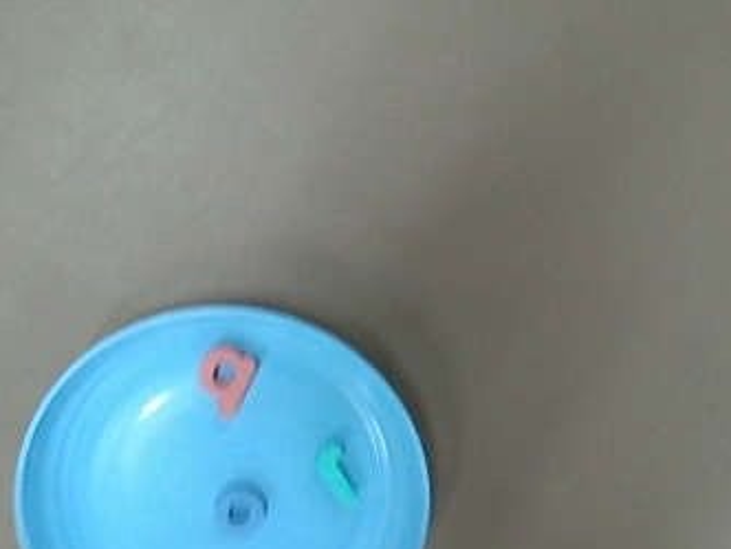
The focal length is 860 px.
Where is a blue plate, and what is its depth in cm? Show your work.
Location: (221, 497)
Edge pixels: (16, 499), (428, 499)
Span in the image = 428 - 16 = 412 px
Real span: about 19.7 cm
Distance from the camera = focal length * real span / span in the image = 860 * 19.7 / 412 = 41.1 cm
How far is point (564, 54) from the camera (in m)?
0.396
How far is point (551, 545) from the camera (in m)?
0.459
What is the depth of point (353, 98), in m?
0.391
